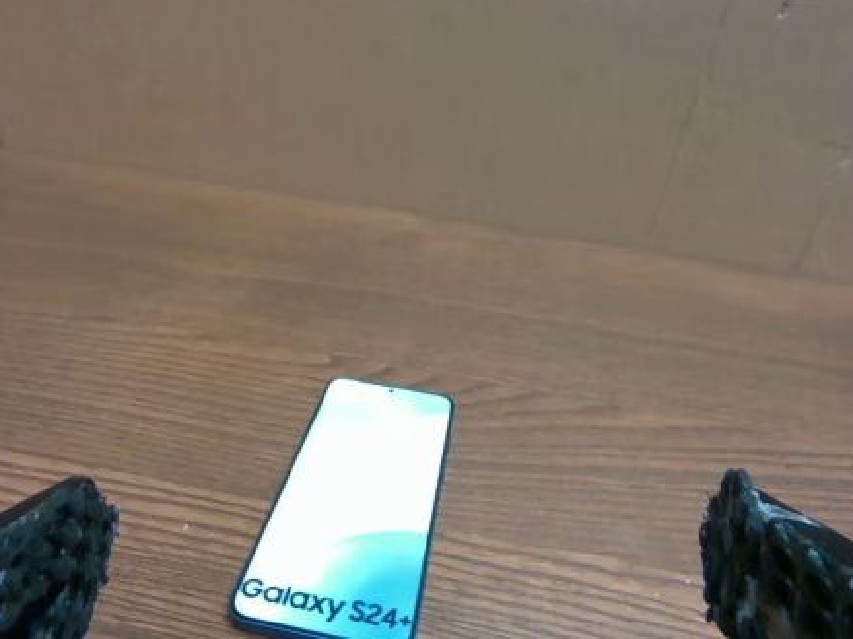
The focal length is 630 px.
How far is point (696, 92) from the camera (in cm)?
54.8
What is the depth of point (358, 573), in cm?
26.4
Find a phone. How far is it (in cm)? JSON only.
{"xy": [331, 581], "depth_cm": 26.0}
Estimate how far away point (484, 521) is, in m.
0.31
